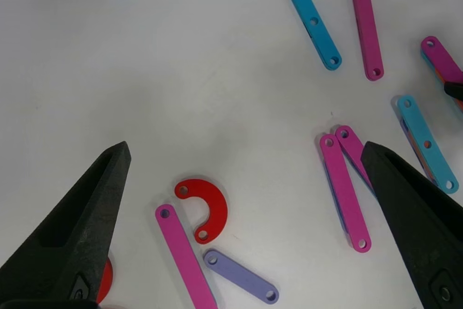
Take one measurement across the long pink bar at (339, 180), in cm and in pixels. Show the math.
True size ~ 13.0 cm
Edge pixels: (325, 135), (363, 252)
Size in pixels = sqrt((363 - 325)**2 + (252 - 135)**2) = 123 px
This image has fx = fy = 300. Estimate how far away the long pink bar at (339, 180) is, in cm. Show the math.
Distance = focal length * true size / size in pixels = 300 * 13.0 / 123 = 31.7 cm
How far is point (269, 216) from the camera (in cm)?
31.9
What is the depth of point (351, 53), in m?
0.342
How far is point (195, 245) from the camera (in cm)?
31.1
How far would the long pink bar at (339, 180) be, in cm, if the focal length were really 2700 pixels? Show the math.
Distance = focal length * true size / size in pixels = 2700 * 13.0 / 123 = 285.4 cm
